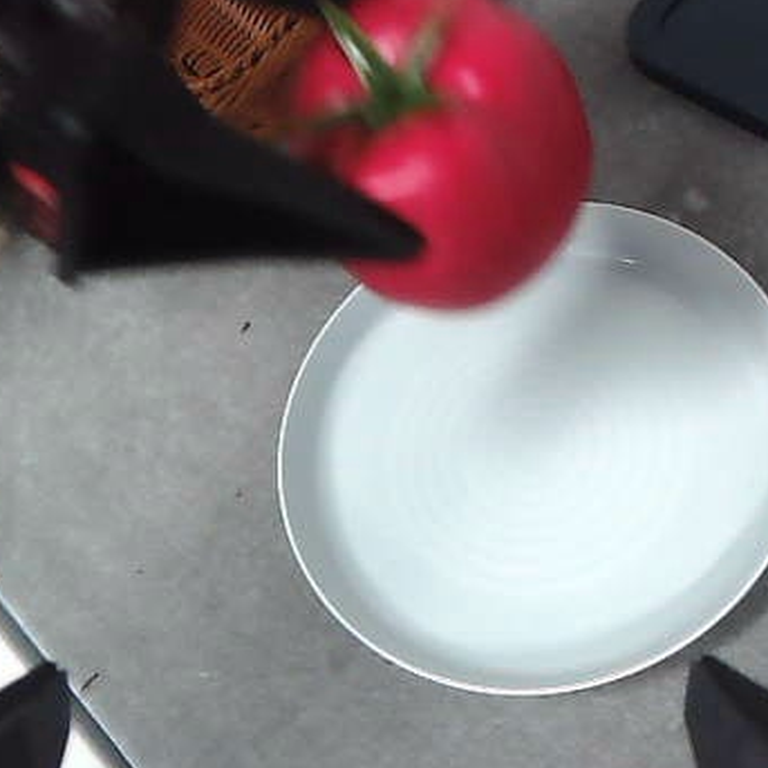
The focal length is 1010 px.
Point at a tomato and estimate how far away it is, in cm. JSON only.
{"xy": [466, 139], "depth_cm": 22.0}
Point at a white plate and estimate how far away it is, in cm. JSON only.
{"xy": [536, 484], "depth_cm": 36.0}
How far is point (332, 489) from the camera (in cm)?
38.2
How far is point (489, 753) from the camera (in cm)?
33.3
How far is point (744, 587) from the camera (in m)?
0.313
